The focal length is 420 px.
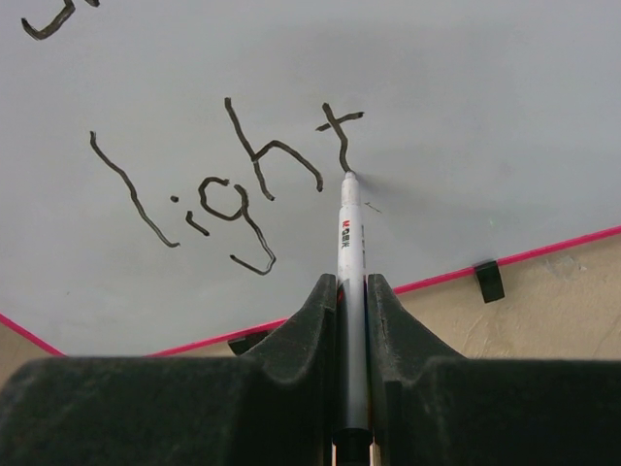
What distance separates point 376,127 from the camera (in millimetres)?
181

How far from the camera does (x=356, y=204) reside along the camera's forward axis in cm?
17.6

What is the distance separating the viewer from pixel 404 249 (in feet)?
0.756

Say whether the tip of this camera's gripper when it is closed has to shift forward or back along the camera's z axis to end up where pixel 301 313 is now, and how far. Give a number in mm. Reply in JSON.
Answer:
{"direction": "back", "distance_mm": 42}

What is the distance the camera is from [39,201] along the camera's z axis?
21.1 cm

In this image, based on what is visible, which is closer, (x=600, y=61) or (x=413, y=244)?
(x=600, y=61)

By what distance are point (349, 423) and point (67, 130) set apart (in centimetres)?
16.9

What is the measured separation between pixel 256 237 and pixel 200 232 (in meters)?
0.028

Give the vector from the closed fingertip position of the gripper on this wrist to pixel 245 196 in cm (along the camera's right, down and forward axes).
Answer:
(-4.6, -3.5, 5.9)

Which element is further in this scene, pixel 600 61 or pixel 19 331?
pixel 19 331

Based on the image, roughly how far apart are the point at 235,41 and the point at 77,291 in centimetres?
17.5

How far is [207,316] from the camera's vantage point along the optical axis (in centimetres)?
27.1

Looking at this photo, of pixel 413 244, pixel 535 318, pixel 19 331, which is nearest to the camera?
pixel 413 244

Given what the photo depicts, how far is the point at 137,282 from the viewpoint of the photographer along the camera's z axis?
249mm

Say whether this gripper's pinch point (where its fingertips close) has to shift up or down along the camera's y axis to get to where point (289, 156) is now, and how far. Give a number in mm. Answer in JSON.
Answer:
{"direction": "up", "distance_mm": 52}

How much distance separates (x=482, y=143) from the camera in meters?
0.184

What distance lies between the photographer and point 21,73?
0.558 feet

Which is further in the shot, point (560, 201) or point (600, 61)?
point (560, 201)

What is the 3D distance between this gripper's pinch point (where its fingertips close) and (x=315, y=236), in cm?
7.9

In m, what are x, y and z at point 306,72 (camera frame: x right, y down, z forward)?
(-0.001, -0.062, 0.166)

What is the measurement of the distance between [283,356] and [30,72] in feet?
0.517

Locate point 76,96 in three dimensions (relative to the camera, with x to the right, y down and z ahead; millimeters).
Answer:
(-91, -53, 176)

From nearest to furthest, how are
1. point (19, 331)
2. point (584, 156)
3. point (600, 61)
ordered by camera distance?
point (600, 61) → point (584, 156) → point (19, 331)

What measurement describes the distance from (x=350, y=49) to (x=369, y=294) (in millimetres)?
96

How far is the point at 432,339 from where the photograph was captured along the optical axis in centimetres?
8.6

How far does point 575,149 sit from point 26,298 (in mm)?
304

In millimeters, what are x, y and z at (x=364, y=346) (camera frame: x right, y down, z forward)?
(12, 25, 91)
